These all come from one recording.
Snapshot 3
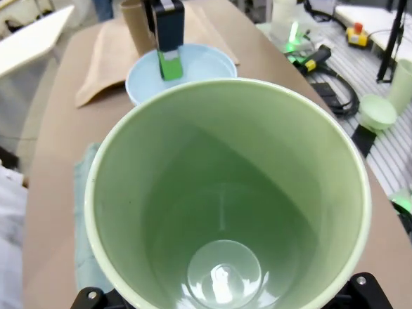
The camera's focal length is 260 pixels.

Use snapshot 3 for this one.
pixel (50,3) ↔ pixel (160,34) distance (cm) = 392.3
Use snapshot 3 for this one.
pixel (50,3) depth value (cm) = 274.1
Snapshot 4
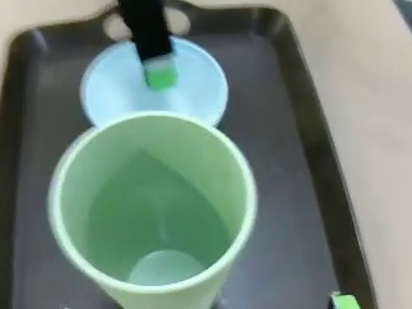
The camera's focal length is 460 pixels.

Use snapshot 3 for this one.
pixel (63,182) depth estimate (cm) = 40.0
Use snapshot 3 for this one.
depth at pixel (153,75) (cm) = 27.1
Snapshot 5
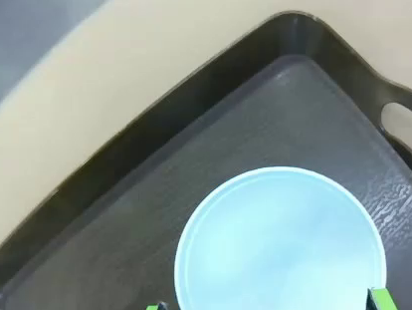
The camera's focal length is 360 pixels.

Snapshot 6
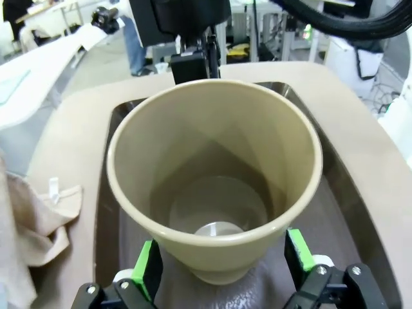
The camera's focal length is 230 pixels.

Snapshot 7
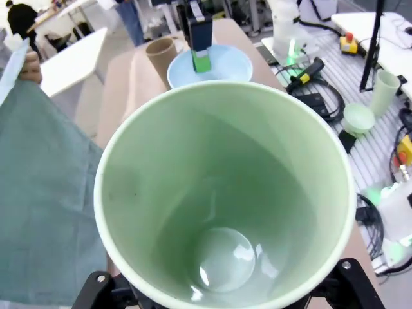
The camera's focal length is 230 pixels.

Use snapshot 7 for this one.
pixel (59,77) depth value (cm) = 106.6
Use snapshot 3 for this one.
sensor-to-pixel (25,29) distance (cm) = 106.4
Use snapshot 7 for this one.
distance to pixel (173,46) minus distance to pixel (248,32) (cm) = -173.7
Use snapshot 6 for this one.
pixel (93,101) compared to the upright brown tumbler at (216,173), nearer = upright brown tumbler at (216,173)
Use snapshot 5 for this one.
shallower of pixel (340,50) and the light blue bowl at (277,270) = light blue bowl at (277,270)
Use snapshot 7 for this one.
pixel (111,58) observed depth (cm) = 274.1
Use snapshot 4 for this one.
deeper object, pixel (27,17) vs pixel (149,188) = pixel (27,17)
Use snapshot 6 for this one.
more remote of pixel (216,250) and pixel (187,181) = pixel (187,181)
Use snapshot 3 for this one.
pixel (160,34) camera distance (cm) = 22.3
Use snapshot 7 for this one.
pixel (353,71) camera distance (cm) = 80.0
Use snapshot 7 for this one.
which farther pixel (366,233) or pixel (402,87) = pixel (402,87)
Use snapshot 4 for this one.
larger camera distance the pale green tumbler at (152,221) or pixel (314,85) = pixel (314,85)
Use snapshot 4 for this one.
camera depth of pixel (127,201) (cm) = 26.1
